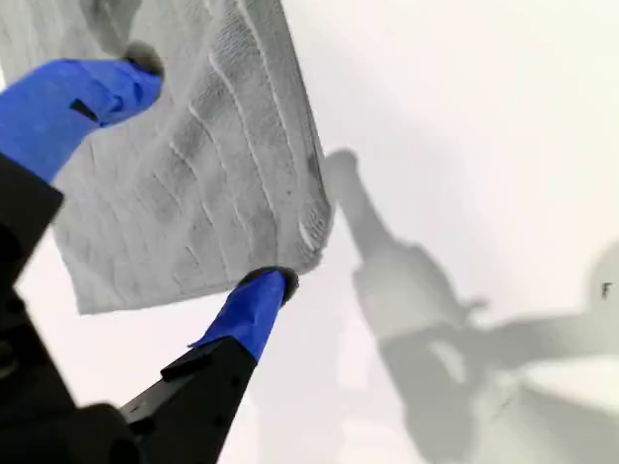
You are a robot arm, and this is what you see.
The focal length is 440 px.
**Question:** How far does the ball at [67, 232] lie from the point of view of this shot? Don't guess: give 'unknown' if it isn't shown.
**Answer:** unknown

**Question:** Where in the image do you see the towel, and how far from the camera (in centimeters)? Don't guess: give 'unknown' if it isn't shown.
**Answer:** [193, 172], 22.3 cm

